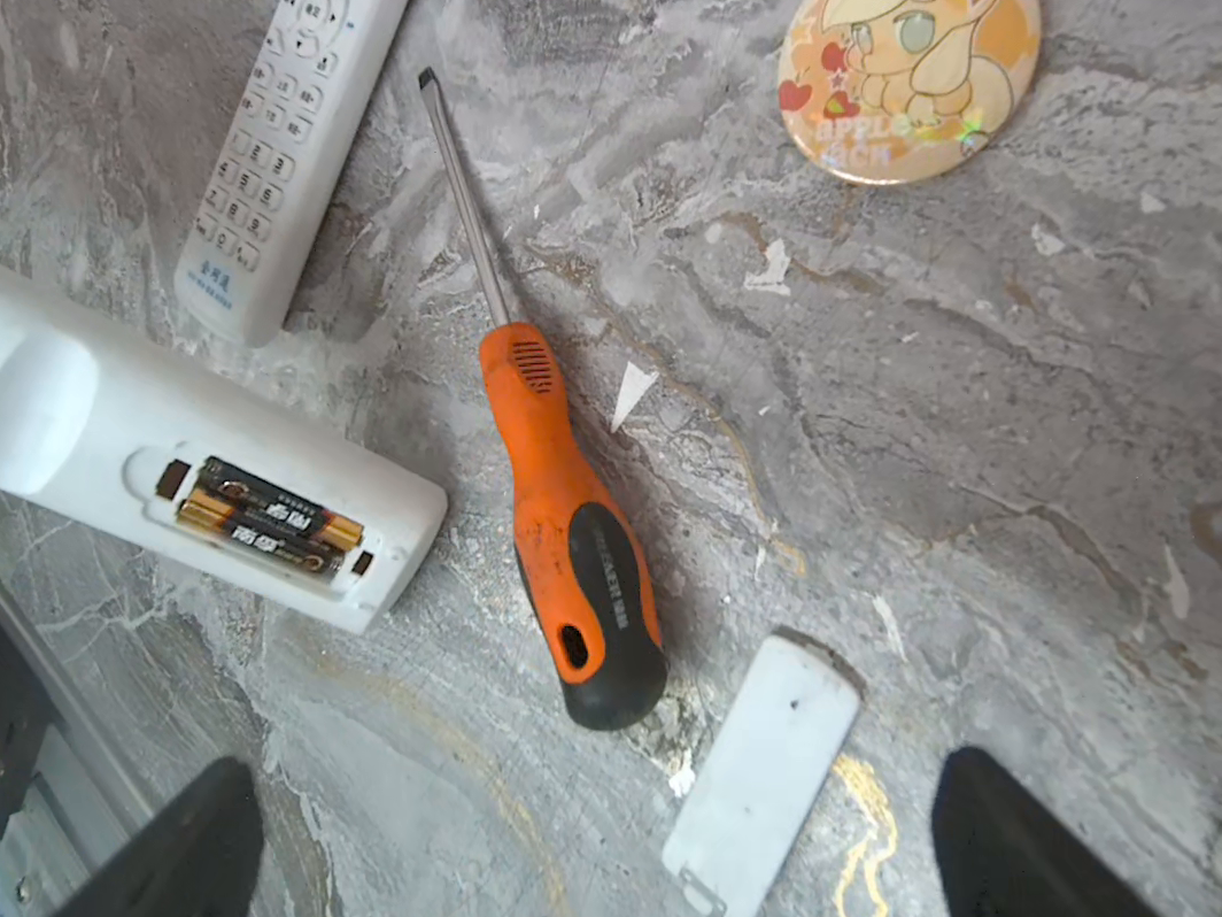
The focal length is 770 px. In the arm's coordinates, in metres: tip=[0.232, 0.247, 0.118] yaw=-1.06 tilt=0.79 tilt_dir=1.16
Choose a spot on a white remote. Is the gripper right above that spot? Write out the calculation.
White remote: pixel (39, 398)
Where the gripper would land: (803, 642)
Offset right in the picture ≈ -0.161 m
Offset up in the picture ≈ 0.054 m
Picture right, in the arm's axes = (cos(yaw), sin(yaw)) = (cos(-1.06), sin(-1.06)) = (0.489, -0.872)
Picture up, in the arm's axes = (-sin(yaw), cos(yaw)) = (0.872, 0.489)
Move = offset right * picture right + offset up * picture up = -0.161 * (0.489, -0.872) + 0.054 * (0.872, 0.489) = (-0.032, 0.167) m
Target = tip + move = (0.232, 0.247) + (-0.032, 0.167) = (0.200, 0.414) m
Length of the move = sqrt((-0.032)^2 + 0.167^2) = 0.170 m
Lined up (within 0.02 m)? 0.170 >= 0.02, so no
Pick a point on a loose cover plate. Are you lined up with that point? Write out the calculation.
Loose cover plate: pixel (763, 780)
Where the gripper would land: (803, 642)
Offset right in the picture ≈ -0.011 m
Offset up in the picture ≈ -0.032 m
Picture right, in the arm's axes = (cos(yaw), sin(yaw)) = (cos(-1.06), sin(-1.06)) = (0.489, -0.872)
Picture up, in the arm's axes = (-sin(yaw), cos(yaw)) = (0.872, 0.489)
Move = offset right * picture right + offset up * picture up = -0.011 * (0.489, -0.872) + (-0.032) * (0.872, 0.489) = (-0.033, -0.006) m
Target = tip + move = (0.232, 0.247) + (-0.033, -0.006) = (0.199, 0.241) m
Length of the move = sqrt((-0.033)^2 + (-0.006)^2) = 0.034 m
Lined up (within 0.02 m)? 0.034 >= 0.02, so no
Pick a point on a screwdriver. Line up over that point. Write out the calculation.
Screwdriver: pixel (575, 541)
Where the gripper would land: (803, 642)
Offset right in the picture ≈ -0.048 m
Offset up in the picture ≈ 0.021 m
Picture right, in the arm's axes = (cos(yaw), sin(yaw)) = (cos(-1.06), sin(-1.06)) = (0.489, -0.872)
Picture up, in the arm's axes = (-sin(yaw), cos(yaw)) = (0.872, 0.489)
Move = offset right * picture right + offset up * picture up = -0.048 * (0.489, -0.872) + 0.021 * (0.872, 0.489) = (-0.005, 0.052) m
Target = tip + move = (0.232, 0.247) + (-0.005, 0.052) = (0.227, 0.299) m
Length of the move = sqrt((-0.005)^2 + 0.052^2) = 0.052 m
Lined up already (within 0.02 m)? 0.052 >= 0.02, so no
